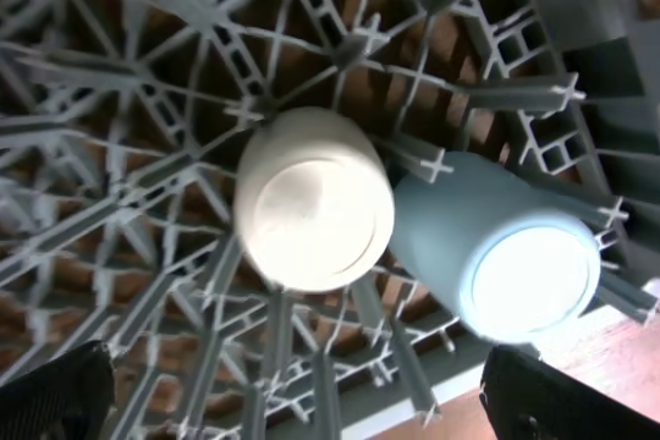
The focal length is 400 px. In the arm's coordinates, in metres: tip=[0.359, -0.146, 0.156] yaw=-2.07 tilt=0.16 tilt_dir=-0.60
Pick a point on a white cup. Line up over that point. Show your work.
White cup: pixel (313, 201)
Spot straight below the gripper: (297, 269)
Gap right in the picture ≈ 0.006 m
Gap up in the picture ≈ 0.027 m
Picture right, in the arm's axes = (cos(yaw), sin(yaw)) = (cos(-2.07), sin(-2.07)) = (-0.479, -0.878)
Picture up, in the arm's axes = (-sin(yaw), cos(yaw)) = (0.878, -0.479)
Move = gap right × picture right + gap up × picture up = 0.006 × (-0.479, -0.878) + 0.027 × (0.878, -0.479) = (0.021, -0.018) m
Target = tip + move = (0.359, -0.146) + (0.021, -0.018) = (0.380, -0.164) m
Length of the move = √(0.021² + (-0.018)²) = 0.028 m
Lined up already (within 0.02 m)? 0.028 ≥ 0.02, so no
